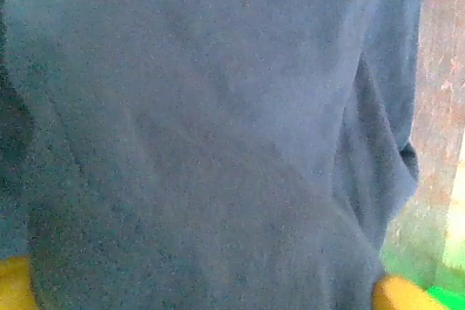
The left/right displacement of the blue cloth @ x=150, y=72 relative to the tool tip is 2.8 cm to the left.
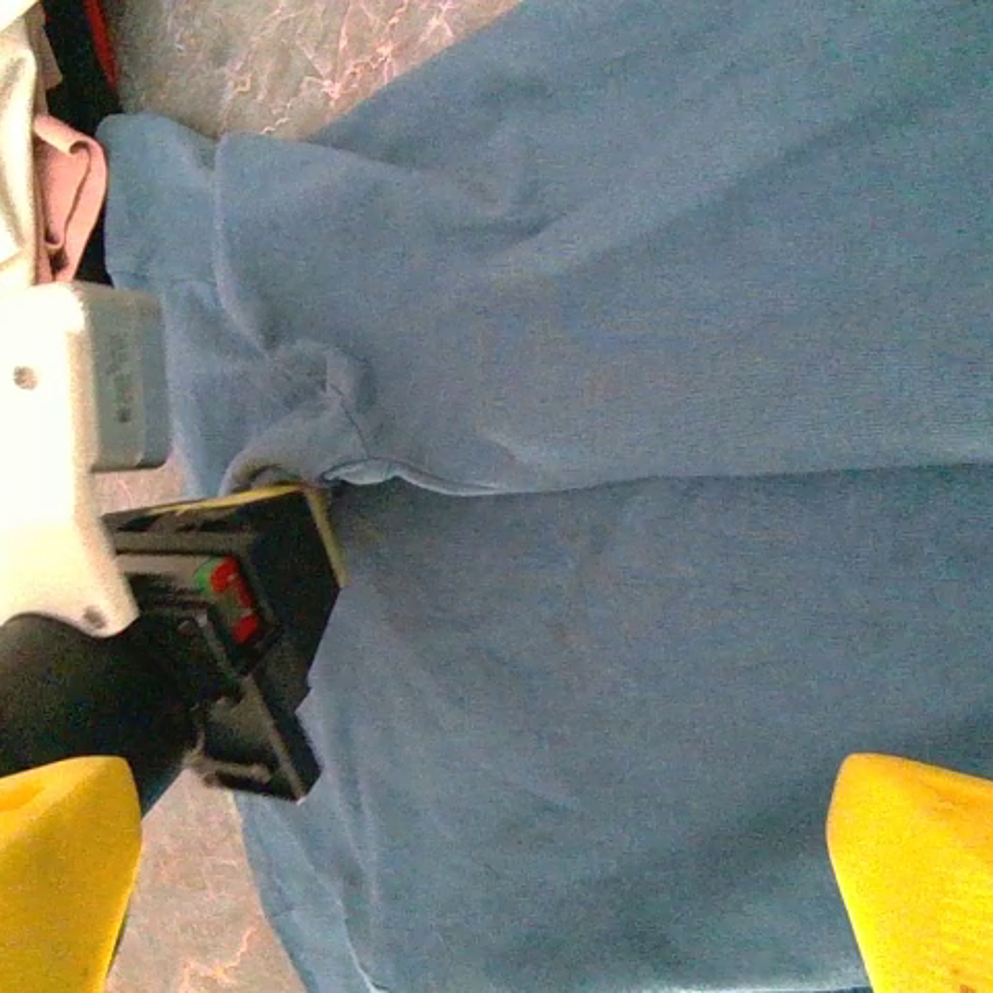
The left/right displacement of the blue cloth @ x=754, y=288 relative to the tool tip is 6.0 cm to the right.
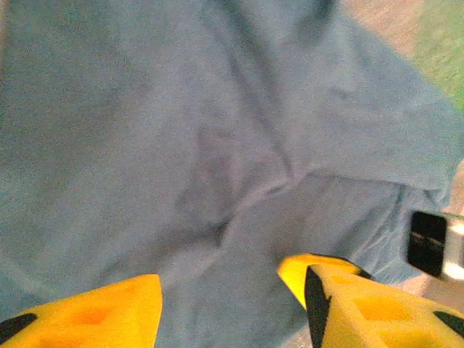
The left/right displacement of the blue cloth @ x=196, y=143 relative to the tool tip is 2.2 cm to the left.
